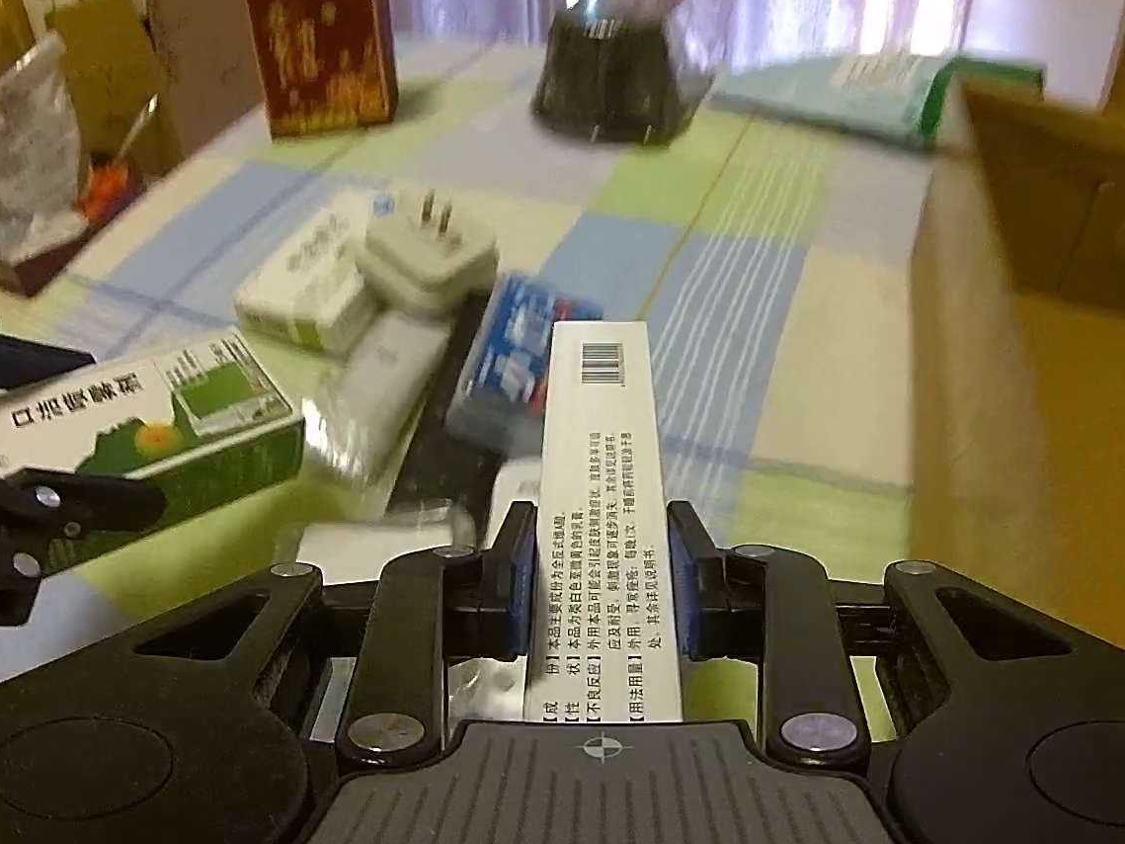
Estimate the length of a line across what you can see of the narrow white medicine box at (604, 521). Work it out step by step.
Actual size ≈ 2.3 cm
Edge pixels: (536, 521), (667, 521)
Size in the image = 667 - 536 = 131 px
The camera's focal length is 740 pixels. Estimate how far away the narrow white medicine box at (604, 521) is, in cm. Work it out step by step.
Depth = focal length * actual size / size in the image = 740 * 2.3 / 131 = 13.0 cm
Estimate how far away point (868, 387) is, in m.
0.350
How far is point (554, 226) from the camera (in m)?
0.458
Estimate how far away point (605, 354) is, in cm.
17.4
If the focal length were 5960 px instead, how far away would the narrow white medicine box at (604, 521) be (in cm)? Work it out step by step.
Depth = focal length * actual size / size in the image = 5960 * 2.3 / 131 = 104.6 cm
